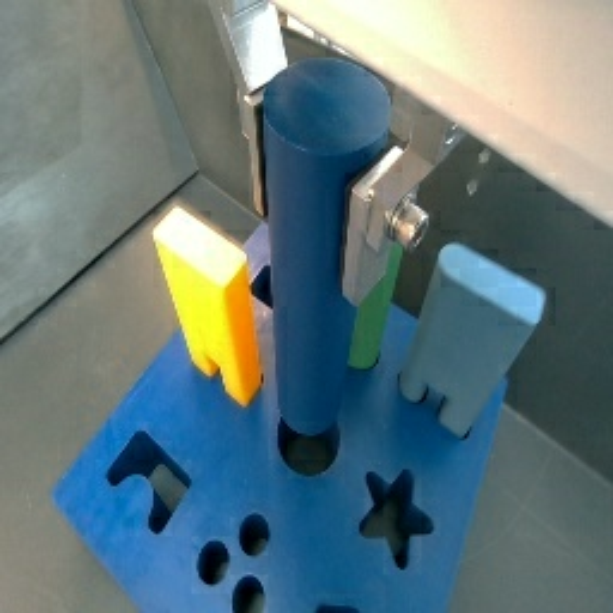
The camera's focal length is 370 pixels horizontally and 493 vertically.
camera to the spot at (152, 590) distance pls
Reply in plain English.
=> The depth is 212 millimetres.
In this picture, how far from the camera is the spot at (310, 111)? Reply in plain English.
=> Roughly 112 millimetres from the viewpoint.
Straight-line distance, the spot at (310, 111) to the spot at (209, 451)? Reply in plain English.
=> That's roughly 193 millimetres.
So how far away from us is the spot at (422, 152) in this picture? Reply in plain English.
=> The depth is 101 millimetres.
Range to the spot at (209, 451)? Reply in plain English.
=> I'd estimate 251 millimetres.
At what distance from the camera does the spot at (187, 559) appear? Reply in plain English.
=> The spot at (187, 559) sits about 220 millimetres away.
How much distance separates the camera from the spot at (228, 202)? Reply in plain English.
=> Roughly 442 millimetres from the viewpoint.
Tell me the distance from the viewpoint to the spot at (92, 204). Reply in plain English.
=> Around 395 millimetres.
